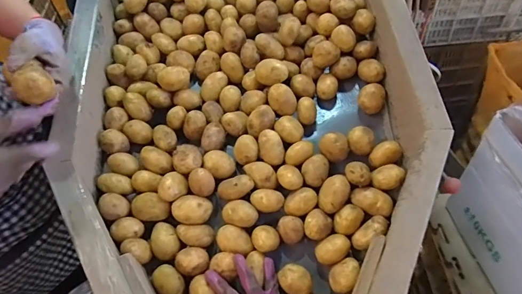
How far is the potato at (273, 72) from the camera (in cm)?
66.1
